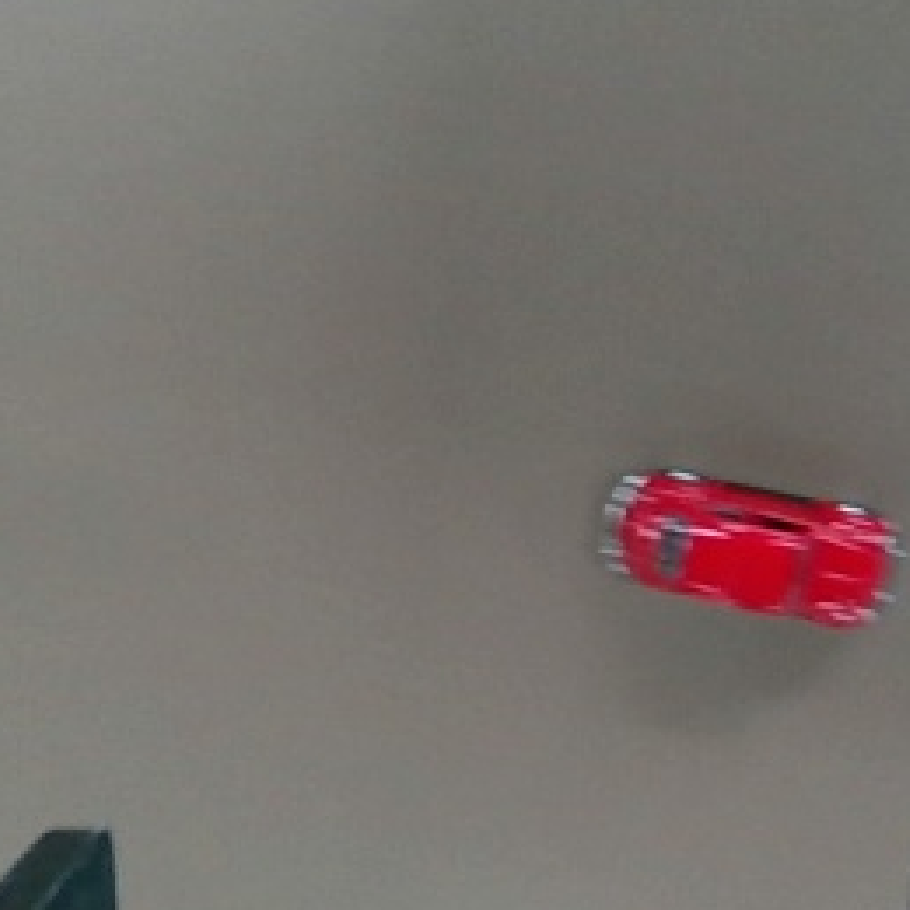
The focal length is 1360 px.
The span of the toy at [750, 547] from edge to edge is 40 millimetres.
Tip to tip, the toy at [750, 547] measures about 98 millimetres.
